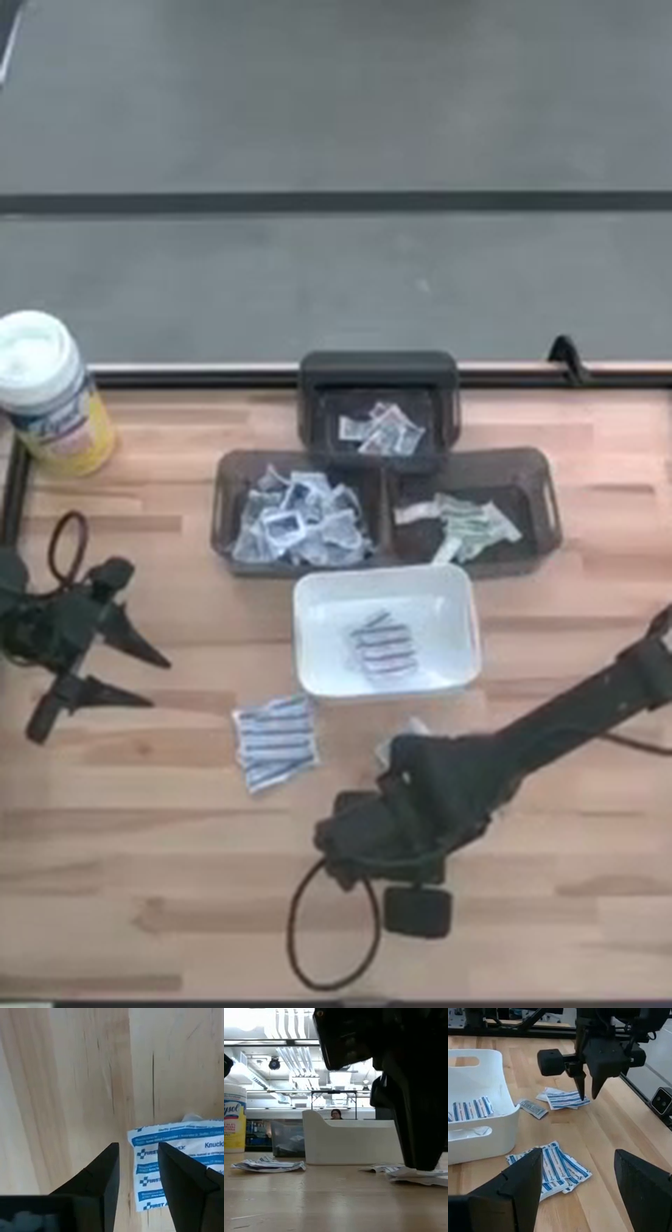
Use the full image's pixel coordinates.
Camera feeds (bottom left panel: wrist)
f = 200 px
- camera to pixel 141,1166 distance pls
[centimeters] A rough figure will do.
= 12
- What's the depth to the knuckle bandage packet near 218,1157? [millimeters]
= 110
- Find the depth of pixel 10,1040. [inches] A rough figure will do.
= 5
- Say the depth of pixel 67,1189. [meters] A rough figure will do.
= 0.06
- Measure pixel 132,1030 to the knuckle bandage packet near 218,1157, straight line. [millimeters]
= 84
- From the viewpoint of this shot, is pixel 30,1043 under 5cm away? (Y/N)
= N
